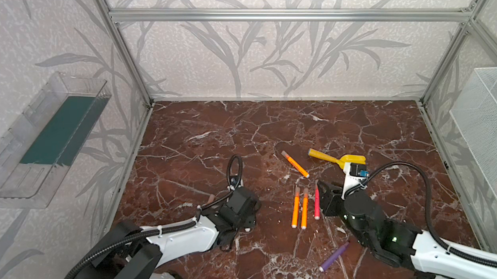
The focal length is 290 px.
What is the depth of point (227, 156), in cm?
106.4
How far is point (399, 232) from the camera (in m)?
0.595
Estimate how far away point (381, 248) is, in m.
0.590
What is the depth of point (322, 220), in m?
0.905
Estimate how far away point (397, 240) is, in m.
0.584
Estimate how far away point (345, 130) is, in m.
1.143
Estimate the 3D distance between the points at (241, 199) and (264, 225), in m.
0.240
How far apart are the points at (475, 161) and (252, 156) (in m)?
0.688
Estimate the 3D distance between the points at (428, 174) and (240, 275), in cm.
70.4
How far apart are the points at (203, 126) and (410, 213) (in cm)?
79.9
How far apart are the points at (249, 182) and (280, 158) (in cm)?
14.2
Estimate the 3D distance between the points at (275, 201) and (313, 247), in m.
0.184
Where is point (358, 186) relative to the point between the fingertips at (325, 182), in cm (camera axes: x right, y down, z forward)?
5.5, -1.6, -12.8
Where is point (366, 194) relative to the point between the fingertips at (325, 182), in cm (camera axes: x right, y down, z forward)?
5.2, -1.2, -19.5
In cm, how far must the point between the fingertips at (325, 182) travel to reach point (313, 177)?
20.3
